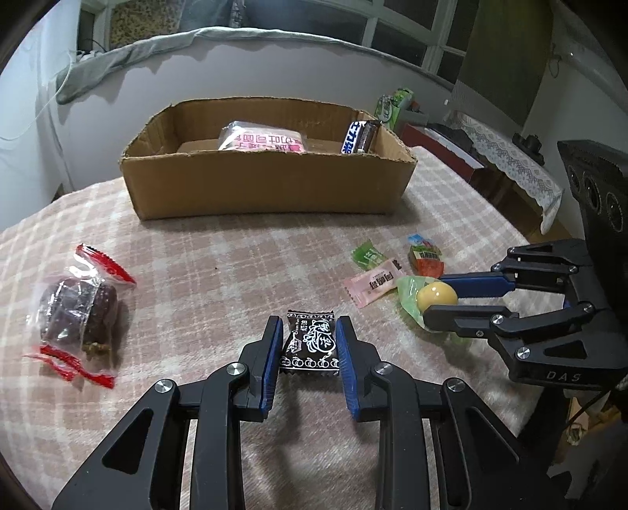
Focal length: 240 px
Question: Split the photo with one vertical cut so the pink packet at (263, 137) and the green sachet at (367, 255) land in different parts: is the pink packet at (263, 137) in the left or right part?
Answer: Left

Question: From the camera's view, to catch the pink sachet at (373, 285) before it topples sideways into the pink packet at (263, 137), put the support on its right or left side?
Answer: Left

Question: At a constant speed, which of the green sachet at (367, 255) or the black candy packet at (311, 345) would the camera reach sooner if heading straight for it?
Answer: The black candy packet

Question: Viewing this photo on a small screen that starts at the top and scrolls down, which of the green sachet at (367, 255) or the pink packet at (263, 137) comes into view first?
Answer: The pink packet

